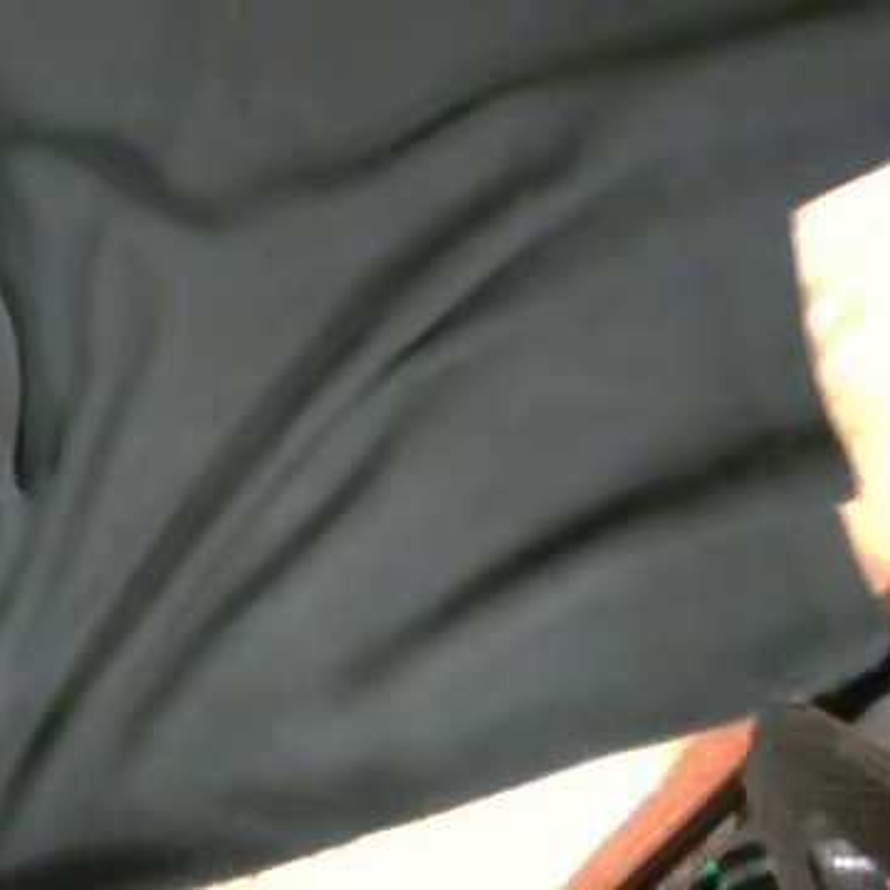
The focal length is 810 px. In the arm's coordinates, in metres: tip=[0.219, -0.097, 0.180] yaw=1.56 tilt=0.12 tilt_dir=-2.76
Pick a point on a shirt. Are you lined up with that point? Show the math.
Shirt: pixel (339, 372)
Spot straight below the gripper: (411, 371)
Error right in the picture ≈ -0.024 m
Error up in the picture ≈ 0.000 m
Picture right, in the arm's axes = (cos(yaw), sin(yaw)) = (cos(1.56), sin(1.56)) = (0.011, 1.000)
Picture up, in the arm's axes = (-sin(yaw), cos(yaw)) = (-1.000, 0.011)
Move = error right × picture right + error up × picture up = -0.024 × (0.011, 1.000) + 0.000 × (-1.000, 0.011) = (0.000, -0.024) m
Goal = tip + move = (0.219, -0.097) + (0.000, -0.024) = (0.219, -0.121) m
Distance to move = √(0.000² + (-0.024)²) = 0.024 m
Lined up (within 0.02 m)? 0.024 ≥ 0.02, so no
